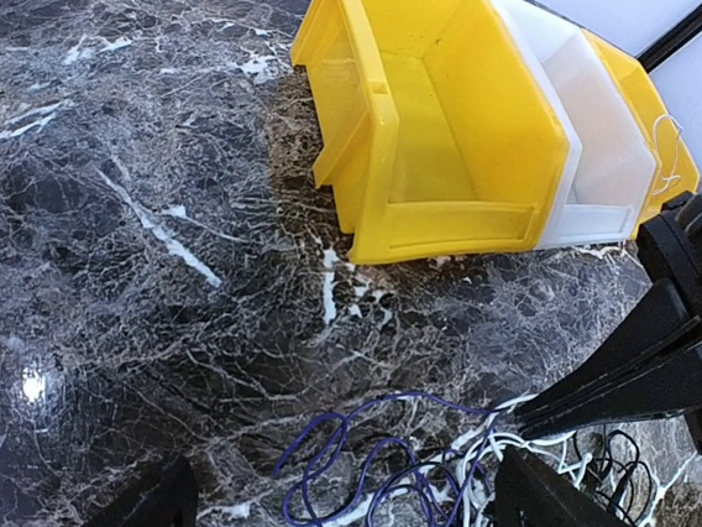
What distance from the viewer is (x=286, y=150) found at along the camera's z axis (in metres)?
0.226

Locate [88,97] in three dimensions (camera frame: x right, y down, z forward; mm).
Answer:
(-144, -91, 190)

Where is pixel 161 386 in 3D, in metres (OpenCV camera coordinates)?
(-0.080, 0.052, 0.162)

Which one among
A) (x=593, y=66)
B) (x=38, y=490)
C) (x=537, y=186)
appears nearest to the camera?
(x=38, y=490)

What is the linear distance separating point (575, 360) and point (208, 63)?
306mm

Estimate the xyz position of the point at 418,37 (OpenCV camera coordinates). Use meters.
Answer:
(0.050, -0.163, 0.275)

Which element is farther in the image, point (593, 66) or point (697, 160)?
point (697, 160)

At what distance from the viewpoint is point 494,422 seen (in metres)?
0.218

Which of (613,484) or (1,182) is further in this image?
(613,484)

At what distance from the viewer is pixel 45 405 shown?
13.8 cm

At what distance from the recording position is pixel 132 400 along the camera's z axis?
0.155m

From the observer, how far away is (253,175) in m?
0.213

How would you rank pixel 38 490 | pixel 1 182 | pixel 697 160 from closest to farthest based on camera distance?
pixel 38 490 < pixel 1 182 < pixel 697 160

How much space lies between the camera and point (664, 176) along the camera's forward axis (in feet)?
1.097

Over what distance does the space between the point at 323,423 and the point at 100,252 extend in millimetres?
128

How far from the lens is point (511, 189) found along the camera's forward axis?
23.7 centimetres

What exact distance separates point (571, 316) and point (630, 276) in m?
0.109

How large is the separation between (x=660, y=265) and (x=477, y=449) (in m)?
0.134

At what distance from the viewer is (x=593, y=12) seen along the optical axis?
53.3 cm

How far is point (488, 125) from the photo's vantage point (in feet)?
0.814

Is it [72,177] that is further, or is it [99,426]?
[72,177]

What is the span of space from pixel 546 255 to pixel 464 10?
180 mm

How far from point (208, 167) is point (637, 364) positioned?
209 millimetres
